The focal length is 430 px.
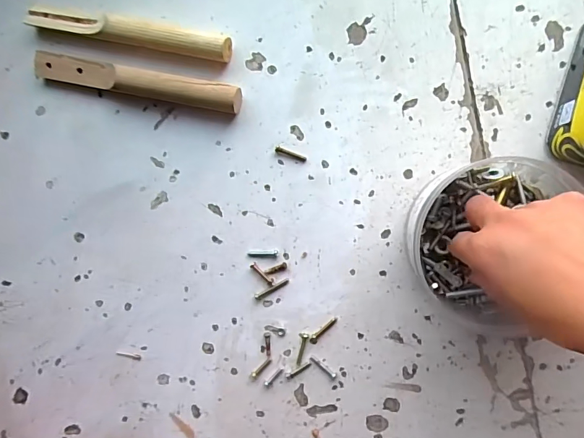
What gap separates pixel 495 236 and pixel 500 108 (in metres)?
0.141

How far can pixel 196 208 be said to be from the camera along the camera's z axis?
1.240 feet

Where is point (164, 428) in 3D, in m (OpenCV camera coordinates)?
(-0.114, 0.188, 0.397)

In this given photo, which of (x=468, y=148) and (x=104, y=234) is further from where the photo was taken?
(x=104, y=234)

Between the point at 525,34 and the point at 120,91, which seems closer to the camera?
the point at 525,34

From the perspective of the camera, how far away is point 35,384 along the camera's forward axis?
418mm

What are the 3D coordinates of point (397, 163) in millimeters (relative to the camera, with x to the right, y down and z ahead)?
(87, -45, 347)

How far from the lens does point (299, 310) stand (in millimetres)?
370

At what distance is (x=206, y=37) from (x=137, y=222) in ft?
0.548

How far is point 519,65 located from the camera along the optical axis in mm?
327

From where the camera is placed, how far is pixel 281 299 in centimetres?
37.3

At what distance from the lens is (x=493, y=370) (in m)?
0.346

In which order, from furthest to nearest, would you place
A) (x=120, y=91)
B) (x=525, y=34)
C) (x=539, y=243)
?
(x=120, y=91) → (x=525, y=34) → (x=539, y=243)

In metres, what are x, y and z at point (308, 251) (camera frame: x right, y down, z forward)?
(0.015, 0.028, 0.365)

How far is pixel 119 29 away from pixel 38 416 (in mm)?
352

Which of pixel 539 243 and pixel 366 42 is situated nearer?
pixel 539 243

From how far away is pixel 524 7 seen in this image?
32.3cm

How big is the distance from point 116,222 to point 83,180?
0.046m

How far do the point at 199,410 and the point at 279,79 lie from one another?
0.297 meters

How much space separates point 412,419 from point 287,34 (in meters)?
0.339

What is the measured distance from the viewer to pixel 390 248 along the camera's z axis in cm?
35.3

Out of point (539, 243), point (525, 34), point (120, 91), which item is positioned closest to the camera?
point (539, 243)

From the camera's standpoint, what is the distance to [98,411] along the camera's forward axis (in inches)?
16.14
